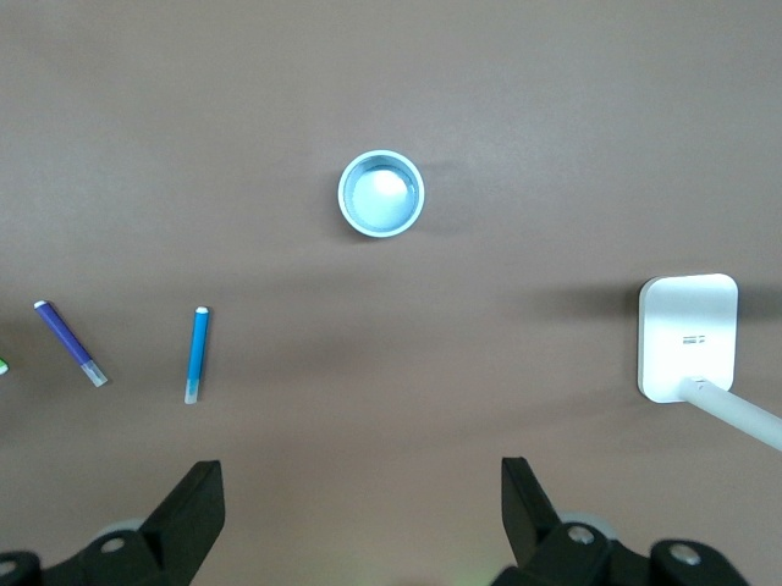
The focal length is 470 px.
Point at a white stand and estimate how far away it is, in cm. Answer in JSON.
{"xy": [688, 314], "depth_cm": 59.5}
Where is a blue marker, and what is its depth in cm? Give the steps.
Position in the image: (47, 311)
Opposite edges: (39, 302), (103, 383)
Span in pixels = √((103 - 39)² + (383 - 302)²) = 103 px
Physical span ≈ 13.1 cm
Depth = focal length · physical span / span in pixels = 470 · 13.1 / 103 = 59.8 cm
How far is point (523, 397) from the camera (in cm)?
63.6
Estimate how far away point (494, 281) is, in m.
0.607
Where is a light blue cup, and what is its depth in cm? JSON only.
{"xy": [381, 186], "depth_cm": 58.1}
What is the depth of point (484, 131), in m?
0.573
